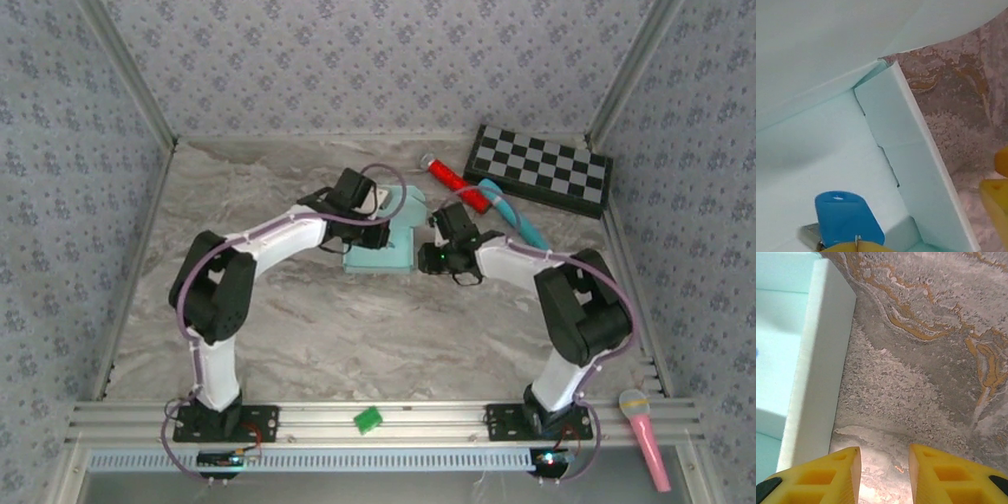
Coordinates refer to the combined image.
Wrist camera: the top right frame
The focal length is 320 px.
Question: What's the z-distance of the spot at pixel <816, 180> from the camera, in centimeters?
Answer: Estimated at 16.5 centimeters.

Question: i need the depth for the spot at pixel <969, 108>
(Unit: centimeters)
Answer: I'd estimate 21.4 centimeters.

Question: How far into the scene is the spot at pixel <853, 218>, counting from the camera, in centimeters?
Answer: 12.8 centimeters from the camera.

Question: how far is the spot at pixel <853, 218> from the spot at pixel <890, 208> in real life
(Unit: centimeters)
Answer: roughly 5.6 centimeters

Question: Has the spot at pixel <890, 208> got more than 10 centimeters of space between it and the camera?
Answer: yes

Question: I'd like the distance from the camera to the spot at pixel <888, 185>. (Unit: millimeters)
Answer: 182 millimeters or so.

